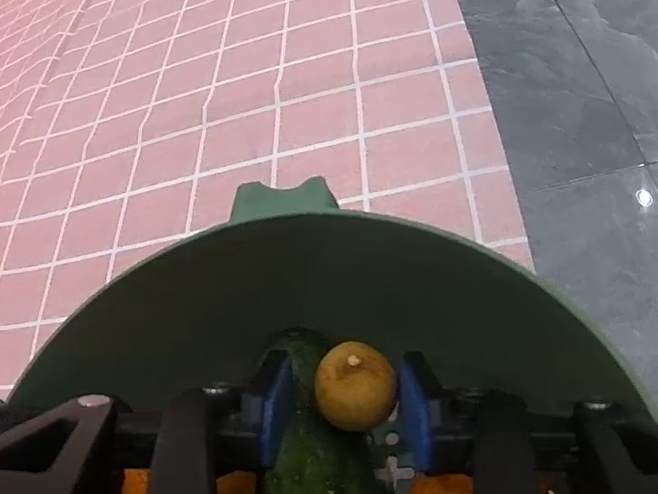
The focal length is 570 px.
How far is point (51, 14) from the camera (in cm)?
54.1
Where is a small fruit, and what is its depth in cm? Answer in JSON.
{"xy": [353, 386], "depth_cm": 13.9}
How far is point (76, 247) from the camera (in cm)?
30.5
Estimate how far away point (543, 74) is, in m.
0.840
